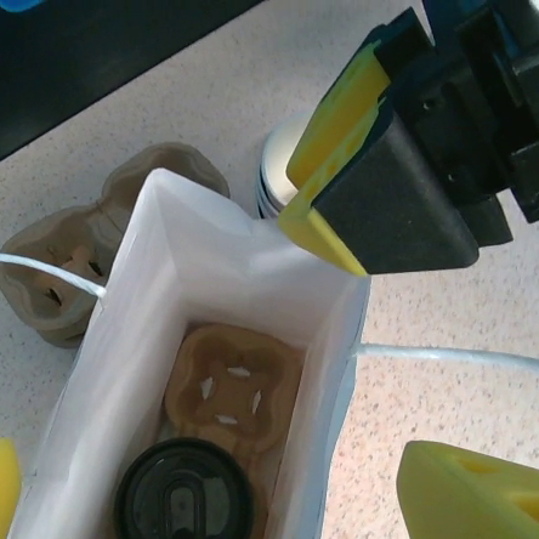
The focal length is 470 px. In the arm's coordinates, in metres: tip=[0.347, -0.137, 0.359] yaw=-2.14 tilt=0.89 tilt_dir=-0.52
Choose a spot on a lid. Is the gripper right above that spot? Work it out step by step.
Lid: pixel (181, 508)
Spot straight below the gripper: (228, 488)
Offset right in the picture ≈ -0.030 m
Offset up in the picture ≈ -0.011 m
Picture right, in the arm's axes = (cos(yaw), sin(yaw)) = (cos(-2.14), sin(-2.14)) = (-0.539, -0.842)
Picture up, in the arm's axes = (-sin(yaw), cos(yaw)) = (0.842, -0.539)
Move = offset right · picture right + offset up · picture up = -0.030 · (-0.539, -0.842) + (-0.011) · (0.842, -0.539) = (0.007, 0.031) m
Goal = tip + move = (0.347, -0.137) + (0.007, 0.031) = (0.354, -0.106) m
Length of the move = √(0.007² + 0.031²) = 0.032 m
Lined up (within 0.02 m)? 0.032 ≥ 0.02, so no
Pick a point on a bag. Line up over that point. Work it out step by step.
Bag: pixel (128, 340)
Spot straight below the gripper: (228, 488)
Offset right in the picture ≈ -0.054 m
Offset up in the picture ≈ 0.075 m
Picture right, in the arm's axes = (cos(yaw), sin(yaw)) = (cos(-2.14), sin(-2.14)) = (-0.539, -0.842)
Picture up, in the arm's axes = (-sin(yaw), cos(yaw)) = (0.842, -0.539)
Move = offset right · picture right + offset up · picture up = -0.054 · (-0.539, -0.842) + 0.075 · (0.842, -0.539) = (0.092, 0.005) m
Goal = tip + move = (0.347, -0.137) + (0.092, 0.005) = (0.439, -0.132) m
Length of the move = √(0.092² + 0.005²) = 0.092 m
Lined up already (within 0.02 m)? 0.092 ≥ 0.02, so no
